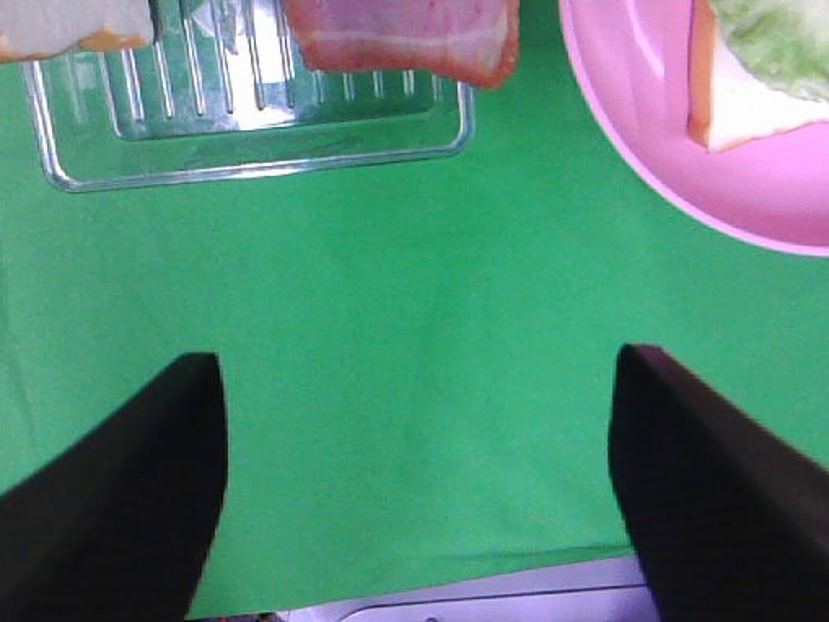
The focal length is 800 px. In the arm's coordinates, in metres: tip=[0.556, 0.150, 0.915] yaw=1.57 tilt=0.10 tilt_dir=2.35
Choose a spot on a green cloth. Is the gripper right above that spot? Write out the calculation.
Green cloth: pixel (416, 324)
Spot straight below the gripper: (372, 135)
Offset right in the image ≈ 0.017 m
Offset up in the image ≈ -0.077 m
Image right, in the arm's axes = (cos(yaw), sin(yaw)) = (cos(1.57), sin(1.57)) = (0.001, 1.000)
Image up, in the arm's axes = (-sin(yaw), cos(yaw)) = (-1.000, 0.001)
Move = offset right × image right + offset up × image up = 0.017 × (0.001, 1.000) + (-0.077) × (-1.000, 0.001) = (0.077, 0.017) m
Goal = tip + move = (0.556, 0.150) + (0.077, 0.017) = (0.633, 0.167) m
Length of the move = √(0.077² + 0.017²) = 0.079 m
Lined up (within 0.02 m)? 0.079 ≥ 0.02, so no
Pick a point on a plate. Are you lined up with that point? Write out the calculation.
Plate: pixel (826, 189)
Spot straight below the gripper: (372, 135)
Offset right in the image ≈ 0.169 m
Offset up in the image ≈ -0.017 m
Image right, in the arm's axes = (cos(yaw), sin(yaw)) = (cos(1.57), sin(1.57)) = (0.001, 1.000)
Image up, in the arm's axes = (-sin(yaw), cos(yaw)) = (-1.000, 0.001)
Move = offset right × image right + offset up × image up = 0.169 × (0.001, 1.000) + (-0.017) × (-1.000, 0.001) = (0.017, 0.169) m
Goal = tip + move = (0.556, 0.150) + (0.017, 0.169) = (0.573, 0.319) m
Length of the move = √(0.017² + 0.169²) = 0.170 m
Lined up (within 0.02 m)? 0.170 ≥ 0.02, so no
